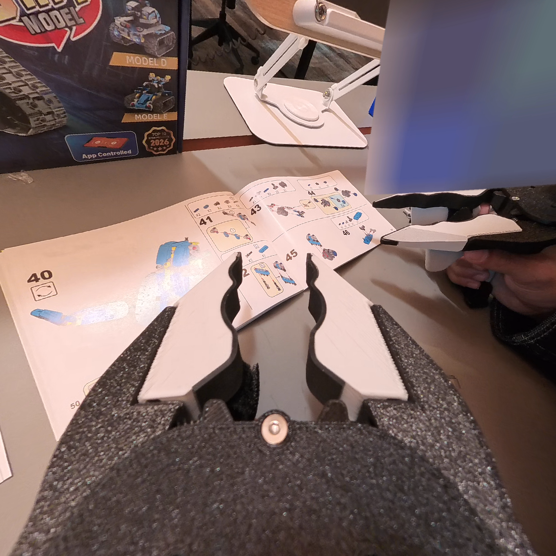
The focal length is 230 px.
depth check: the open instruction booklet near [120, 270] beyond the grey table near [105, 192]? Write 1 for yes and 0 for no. 0
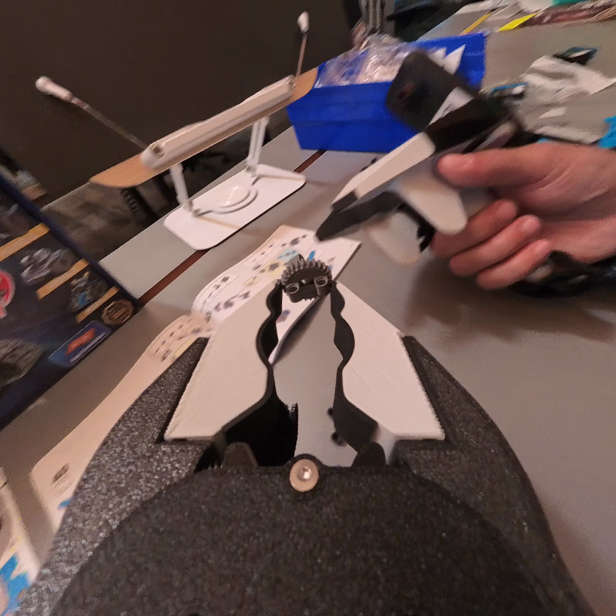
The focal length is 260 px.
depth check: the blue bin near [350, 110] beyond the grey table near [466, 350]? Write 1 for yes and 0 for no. 1
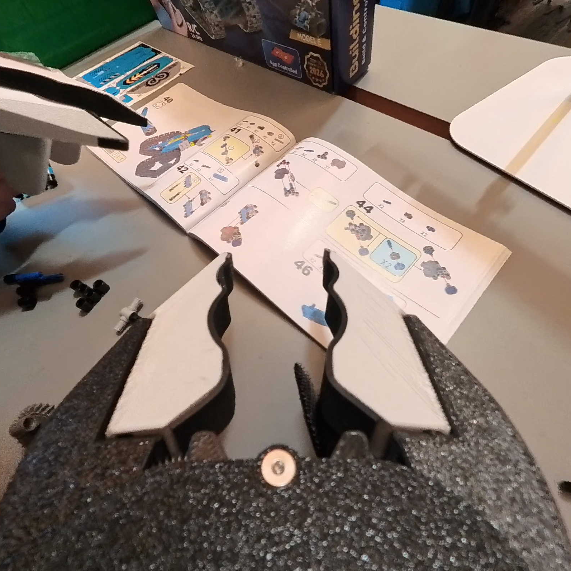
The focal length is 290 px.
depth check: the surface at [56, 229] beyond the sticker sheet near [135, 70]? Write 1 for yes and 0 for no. 0
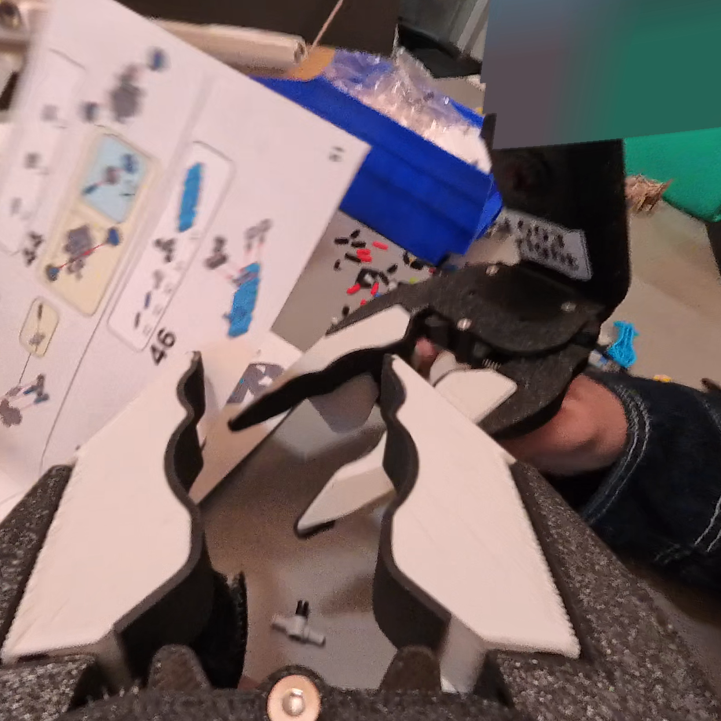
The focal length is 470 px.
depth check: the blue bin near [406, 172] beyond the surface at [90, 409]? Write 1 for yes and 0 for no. 1
